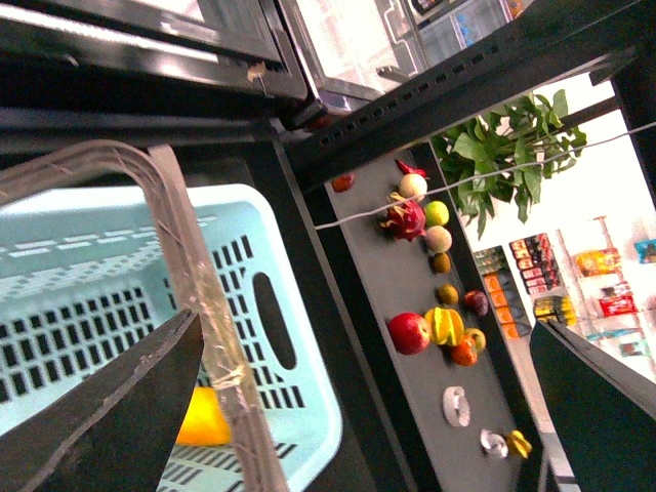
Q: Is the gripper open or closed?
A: open
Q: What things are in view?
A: basket, assorted fruit, table, leafy plant, colourful packages, gripper fingers
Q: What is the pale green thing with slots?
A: a plastic basket
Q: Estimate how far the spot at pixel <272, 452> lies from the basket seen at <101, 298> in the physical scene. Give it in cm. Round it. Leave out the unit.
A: 35
